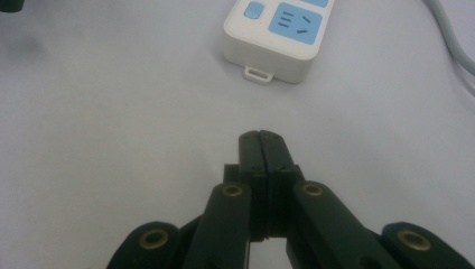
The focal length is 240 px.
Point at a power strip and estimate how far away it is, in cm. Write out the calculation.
Position in the image: (275, 28)
Opposite edges: (224, 42), (320, 42)
Apparent size = 320 - 224 = 96 px
True size ≈ 6.9 cm
Depth = focal length × true size / apparent size = 240 × 6.9 / 96 = 17.2 cm
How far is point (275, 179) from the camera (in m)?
0.079
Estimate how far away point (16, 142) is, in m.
0.158
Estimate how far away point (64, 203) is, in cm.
14.5
